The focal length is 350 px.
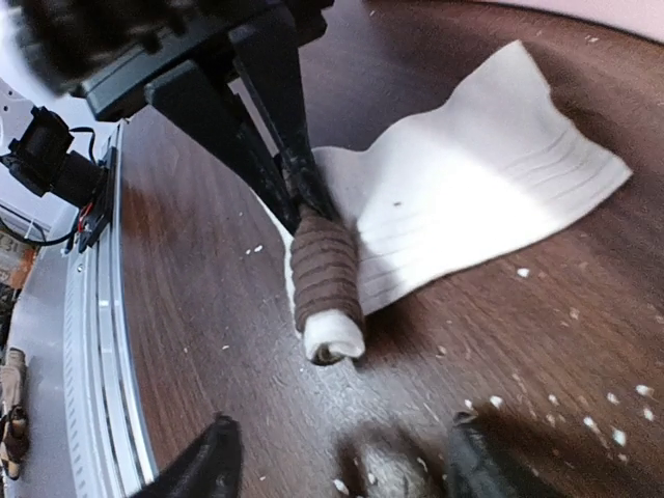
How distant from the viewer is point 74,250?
1.242ft

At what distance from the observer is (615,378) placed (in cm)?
7.4

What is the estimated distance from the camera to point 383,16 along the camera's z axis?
0.674 ft

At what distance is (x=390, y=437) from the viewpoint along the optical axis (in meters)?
0.103

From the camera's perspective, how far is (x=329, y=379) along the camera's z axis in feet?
0.406

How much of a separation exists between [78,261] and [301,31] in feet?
1.267

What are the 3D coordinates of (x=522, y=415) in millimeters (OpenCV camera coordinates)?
(54, 49, 85)

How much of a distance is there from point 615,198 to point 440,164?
68 mm

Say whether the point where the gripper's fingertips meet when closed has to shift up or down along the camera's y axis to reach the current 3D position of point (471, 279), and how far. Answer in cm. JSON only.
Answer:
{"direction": "up", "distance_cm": 4.4}

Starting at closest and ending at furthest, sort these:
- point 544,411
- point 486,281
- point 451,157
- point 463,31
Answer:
point 544,411 → point 486,281 → point 451,157 → point 463,31

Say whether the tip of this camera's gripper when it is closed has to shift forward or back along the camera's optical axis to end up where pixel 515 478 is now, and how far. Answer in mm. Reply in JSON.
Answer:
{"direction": "back", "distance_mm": 36}

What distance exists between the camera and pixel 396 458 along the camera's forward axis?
0.099 m

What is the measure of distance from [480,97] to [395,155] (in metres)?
0.047

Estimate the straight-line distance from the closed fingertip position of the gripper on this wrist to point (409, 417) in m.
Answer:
0.024

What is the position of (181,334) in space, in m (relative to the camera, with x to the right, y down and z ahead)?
(-0.088, 0.049, 0.181)

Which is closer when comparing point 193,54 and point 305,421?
point 193,54

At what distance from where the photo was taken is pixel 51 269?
1.422ft

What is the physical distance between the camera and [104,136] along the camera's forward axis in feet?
1.763

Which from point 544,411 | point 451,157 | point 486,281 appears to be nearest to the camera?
point 544,411

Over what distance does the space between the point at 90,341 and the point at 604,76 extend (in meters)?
0.388

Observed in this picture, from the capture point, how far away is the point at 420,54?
16.8 cm

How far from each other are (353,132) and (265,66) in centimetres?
8.0

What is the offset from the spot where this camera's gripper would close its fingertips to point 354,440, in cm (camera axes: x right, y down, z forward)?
(0.4, 1.2, 1.7)

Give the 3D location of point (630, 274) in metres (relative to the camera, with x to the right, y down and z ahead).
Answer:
(0.090, 0.008, 0.081)

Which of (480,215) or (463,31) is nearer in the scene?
(480,215)

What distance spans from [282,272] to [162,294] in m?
0.105

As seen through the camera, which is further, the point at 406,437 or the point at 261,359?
the point at 261,359
